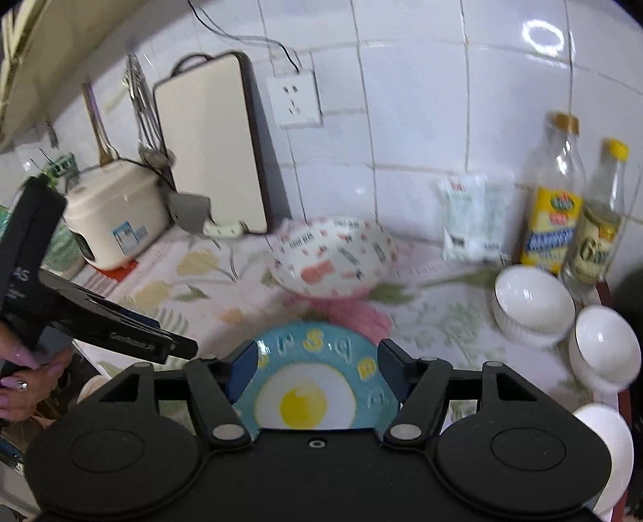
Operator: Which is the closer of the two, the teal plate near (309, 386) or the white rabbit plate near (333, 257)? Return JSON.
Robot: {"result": "teal plate"}
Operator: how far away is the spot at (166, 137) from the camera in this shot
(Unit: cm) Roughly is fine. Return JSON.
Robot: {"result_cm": 55}
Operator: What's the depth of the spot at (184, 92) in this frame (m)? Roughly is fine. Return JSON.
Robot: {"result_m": 0.46}
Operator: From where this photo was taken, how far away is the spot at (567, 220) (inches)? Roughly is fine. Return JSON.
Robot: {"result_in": 11}
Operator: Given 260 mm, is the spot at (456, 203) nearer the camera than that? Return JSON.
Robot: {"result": false}
